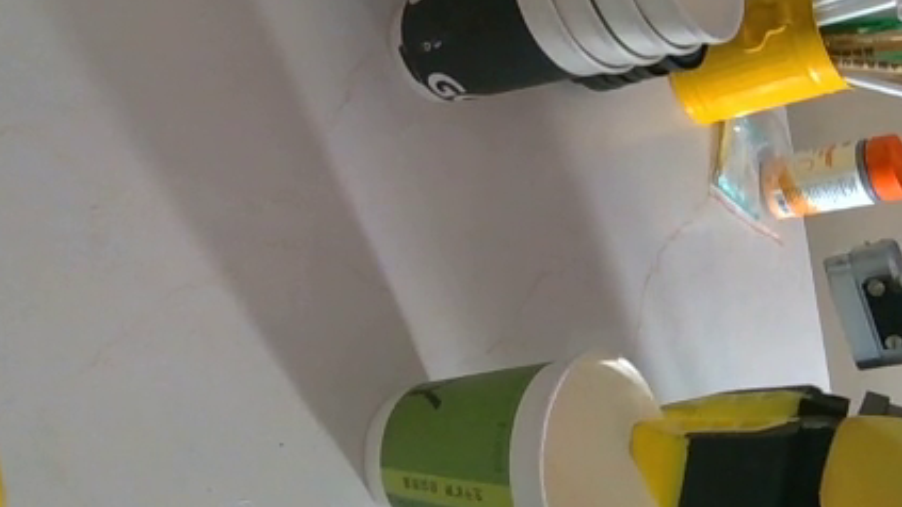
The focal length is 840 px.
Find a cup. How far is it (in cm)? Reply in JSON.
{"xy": [506, 463], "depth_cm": 30.4}
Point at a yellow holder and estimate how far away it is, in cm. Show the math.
Location: (775, 62)
Edges: (674, 75), (820, 35)
Apparent size = √((820 - 674)² + (75 - 35)²) = 151 px
Physical size ≈ 10.8 cm
Depth = focal length · physical size / apparent size = 840 · 10.8 / 151 = 60.1 cm
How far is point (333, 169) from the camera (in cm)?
39.9
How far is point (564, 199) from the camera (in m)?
0.522
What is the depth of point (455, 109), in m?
0.470
